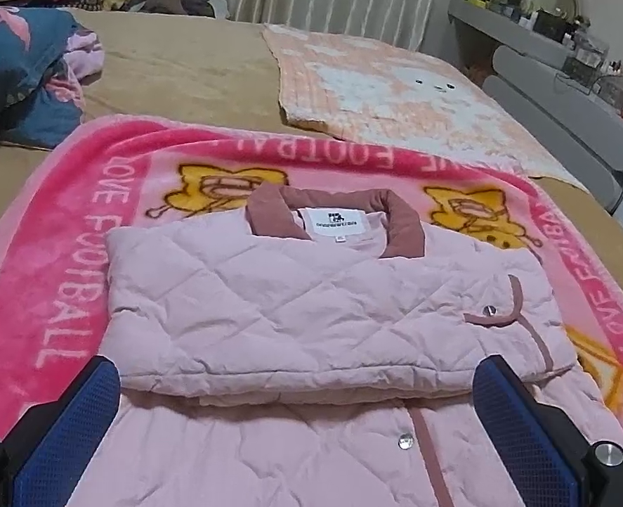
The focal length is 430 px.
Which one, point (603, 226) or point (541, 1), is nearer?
point (603, 226)

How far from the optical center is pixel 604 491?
0.056m

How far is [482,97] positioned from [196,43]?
96.4cm

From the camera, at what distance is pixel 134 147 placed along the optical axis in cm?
63.1

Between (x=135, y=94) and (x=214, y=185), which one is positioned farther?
(x=135, y=94)

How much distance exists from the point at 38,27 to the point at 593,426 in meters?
1.068

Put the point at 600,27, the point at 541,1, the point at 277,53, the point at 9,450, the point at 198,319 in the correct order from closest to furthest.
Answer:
1. the point at 9,450
2. the point at 198,319
3. the point at 277,53
4. the point at 600,27
5. the point at 541,1

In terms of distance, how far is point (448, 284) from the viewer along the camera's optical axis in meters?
0.454

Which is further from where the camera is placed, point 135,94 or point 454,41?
point 454,41

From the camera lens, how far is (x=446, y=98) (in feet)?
3.998

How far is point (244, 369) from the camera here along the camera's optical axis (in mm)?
320

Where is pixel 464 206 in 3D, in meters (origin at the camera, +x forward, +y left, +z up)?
(0.709, -0.264, 0.080)

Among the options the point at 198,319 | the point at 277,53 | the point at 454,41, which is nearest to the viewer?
the point at 198,319

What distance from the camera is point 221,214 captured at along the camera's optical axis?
0.525m

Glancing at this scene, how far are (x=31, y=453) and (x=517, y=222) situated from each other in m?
0.784

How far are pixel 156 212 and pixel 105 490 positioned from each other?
0.383 m

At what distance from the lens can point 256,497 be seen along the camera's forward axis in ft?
0.920

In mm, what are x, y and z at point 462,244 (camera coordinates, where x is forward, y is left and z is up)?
(584, -213, 12)

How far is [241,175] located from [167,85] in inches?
17.18

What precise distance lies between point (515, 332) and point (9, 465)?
0.446m

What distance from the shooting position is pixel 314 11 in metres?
2.456

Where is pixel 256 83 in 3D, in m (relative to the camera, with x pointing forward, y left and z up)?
(0.994, 0.133, 0.415)

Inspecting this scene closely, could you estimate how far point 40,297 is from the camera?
0.409m
